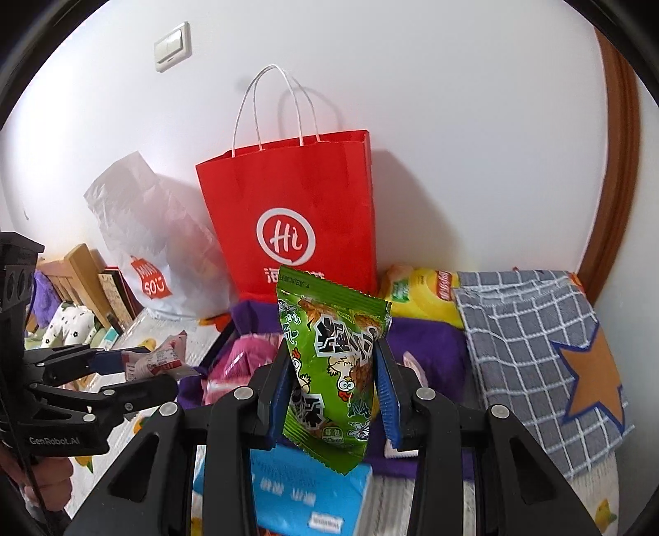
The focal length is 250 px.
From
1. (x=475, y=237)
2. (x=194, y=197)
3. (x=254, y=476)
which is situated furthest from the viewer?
(x=194, y=197)

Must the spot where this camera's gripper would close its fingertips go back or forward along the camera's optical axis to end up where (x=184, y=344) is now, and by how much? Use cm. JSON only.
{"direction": "forward", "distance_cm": 2.6}

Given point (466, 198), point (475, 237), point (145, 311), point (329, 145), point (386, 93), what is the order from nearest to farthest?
point (329, 145)
point (386, 93)
point (466, 198)
point (475, 237)
point (145, 311)

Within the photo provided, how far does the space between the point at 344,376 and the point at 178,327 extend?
0.447 metres

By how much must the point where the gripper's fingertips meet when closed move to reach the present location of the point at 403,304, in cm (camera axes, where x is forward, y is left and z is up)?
(23.7, -10.1, 0.2)

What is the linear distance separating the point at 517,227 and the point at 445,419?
426 mm

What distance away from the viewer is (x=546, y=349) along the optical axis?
262 millimetres

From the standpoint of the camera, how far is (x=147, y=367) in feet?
0.386

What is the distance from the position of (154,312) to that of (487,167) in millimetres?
671

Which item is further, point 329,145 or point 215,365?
point 215,365

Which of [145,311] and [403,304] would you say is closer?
[403,304]

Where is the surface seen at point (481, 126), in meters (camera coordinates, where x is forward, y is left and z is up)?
(0.273, -0.214, 0.225)

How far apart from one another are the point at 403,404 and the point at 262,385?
4.9 centimetres

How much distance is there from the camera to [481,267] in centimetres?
40.9

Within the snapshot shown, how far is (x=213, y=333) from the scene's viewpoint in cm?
40.3

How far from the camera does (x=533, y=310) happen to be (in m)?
0.304

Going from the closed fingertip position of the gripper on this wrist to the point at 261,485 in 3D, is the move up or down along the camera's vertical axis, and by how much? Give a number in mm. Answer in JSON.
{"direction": "down", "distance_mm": 140}

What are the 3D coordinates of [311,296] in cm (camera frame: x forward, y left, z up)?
(10.3, 0.9, -0.6)

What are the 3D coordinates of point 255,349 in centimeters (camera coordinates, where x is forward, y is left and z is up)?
(29.1, 9.5, -8.2)

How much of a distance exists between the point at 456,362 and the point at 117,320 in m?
1.055

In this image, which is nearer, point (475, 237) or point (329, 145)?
point (329, 145)

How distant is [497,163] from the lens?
0.300 metres

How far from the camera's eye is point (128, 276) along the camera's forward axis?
15.36 inches

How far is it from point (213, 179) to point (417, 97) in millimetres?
299

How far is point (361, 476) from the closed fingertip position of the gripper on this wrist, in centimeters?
13.5

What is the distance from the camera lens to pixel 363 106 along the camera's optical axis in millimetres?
296

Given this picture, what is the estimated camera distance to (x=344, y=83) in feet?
0.912
